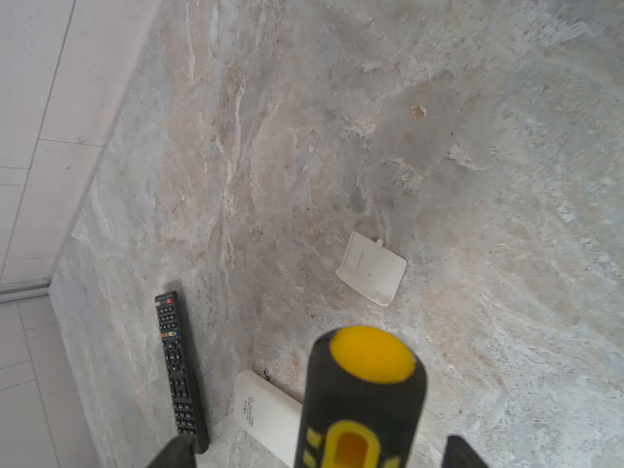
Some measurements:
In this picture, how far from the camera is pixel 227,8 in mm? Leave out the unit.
368
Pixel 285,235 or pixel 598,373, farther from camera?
pixel 285,235
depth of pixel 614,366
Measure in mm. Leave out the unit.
200
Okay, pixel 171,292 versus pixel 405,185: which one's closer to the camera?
pixel 405,185
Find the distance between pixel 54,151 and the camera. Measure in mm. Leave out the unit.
563
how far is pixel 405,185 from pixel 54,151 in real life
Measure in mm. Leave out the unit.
543
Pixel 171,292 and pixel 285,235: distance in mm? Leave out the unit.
186
